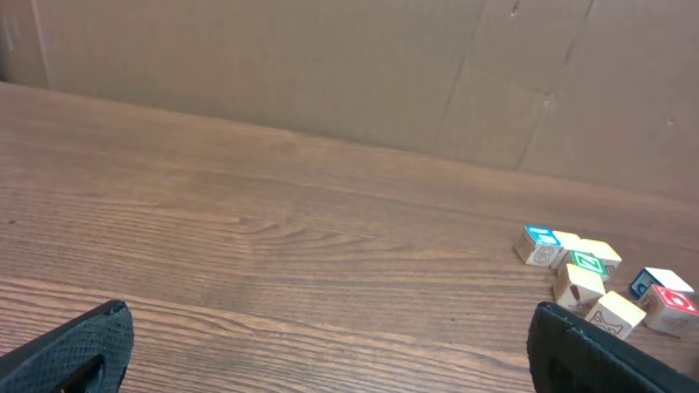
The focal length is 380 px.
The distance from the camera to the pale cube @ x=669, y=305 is 340mm.
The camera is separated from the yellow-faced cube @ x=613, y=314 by 320mm.
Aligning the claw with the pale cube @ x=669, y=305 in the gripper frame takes 311mm right and 173mm down.
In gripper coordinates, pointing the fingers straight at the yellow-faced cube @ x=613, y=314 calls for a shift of 246mm right and 166mm down.
